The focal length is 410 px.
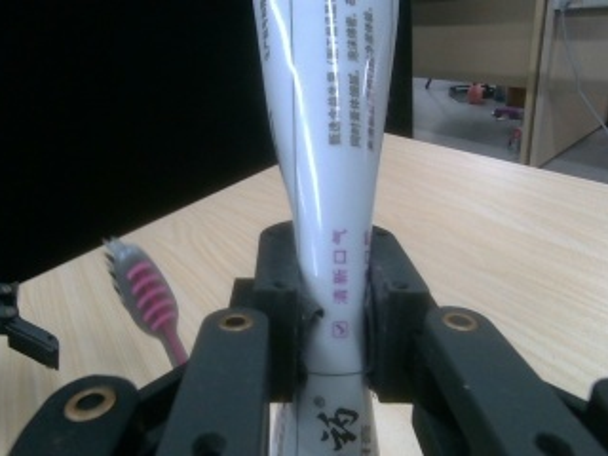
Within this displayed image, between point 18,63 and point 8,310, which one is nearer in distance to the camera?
point 8,310

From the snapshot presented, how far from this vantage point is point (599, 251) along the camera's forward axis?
1.127ft

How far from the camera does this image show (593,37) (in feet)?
4.69

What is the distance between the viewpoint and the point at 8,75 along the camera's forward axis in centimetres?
62.2

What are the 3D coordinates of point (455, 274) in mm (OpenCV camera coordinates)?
(125, 39, 350)

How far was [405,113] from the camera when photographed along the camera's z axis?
1375mm

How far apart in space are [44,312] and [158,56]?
529 millimetres

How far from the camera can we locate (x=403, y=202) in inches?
18.07

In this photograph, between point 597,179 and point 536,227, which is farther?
point 597,179

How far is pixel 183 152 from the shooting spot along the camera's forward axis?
83.1 centimetres

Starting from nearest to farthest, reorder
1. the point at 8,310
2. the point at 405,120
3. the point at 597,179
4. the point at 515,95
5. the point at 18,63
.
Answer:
the point at 8,310, the point at 18,63, the point at 405,120, the point at 597,179, the point at 515,95

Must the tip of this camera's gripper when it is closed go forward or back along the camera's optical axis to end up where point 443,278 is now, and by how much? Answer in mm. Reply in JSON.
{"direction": "forward", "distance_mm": 235}

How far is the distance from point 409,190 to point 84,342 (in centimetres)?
36.7

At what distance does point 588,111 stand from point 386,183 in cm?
172.2

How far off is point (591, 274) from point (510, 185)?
5.92 inches

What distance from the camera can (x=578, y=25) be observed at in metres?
1.44

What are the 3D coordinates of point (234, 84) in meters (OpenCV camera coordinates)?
(-0.145, -0.300, 0.856)

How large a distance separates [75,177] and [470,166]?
647mm

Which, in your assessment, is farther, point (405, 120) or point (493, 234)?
point (405, 120)

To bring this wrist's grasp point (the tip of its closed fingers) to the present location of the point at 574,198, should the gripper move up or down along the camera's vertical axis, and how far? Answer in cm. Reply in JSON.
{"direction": "up", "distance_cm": 3.5}

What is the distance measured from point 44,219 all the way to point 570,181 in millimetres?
785

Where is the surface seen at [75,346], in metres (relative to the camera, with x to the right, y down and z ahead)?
(-0.205, 0.106, 0.359)

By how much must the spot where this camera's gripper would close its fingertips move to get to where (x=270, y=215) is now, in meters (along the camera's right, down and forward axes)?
(-0.043, -0.021, 0.374)

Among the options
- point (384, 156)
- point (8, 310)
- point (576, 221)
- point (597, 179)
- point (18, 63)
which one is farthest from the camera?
point (597, 179)

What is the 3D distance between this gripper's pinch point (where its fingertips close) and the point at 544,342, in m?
0.24

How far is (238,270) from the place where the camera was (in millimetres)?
408

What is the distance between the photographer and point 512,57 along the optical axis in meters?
1.62
